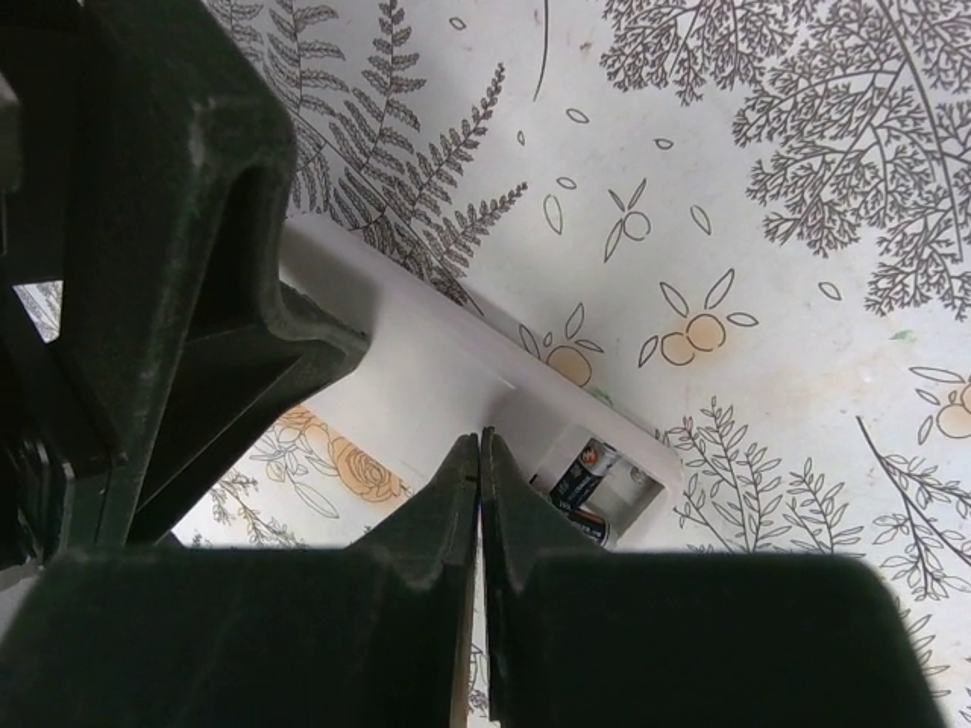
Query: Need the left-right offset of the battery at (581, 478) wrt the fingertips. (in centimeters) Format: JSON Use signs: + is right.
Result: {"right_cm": 2.7}
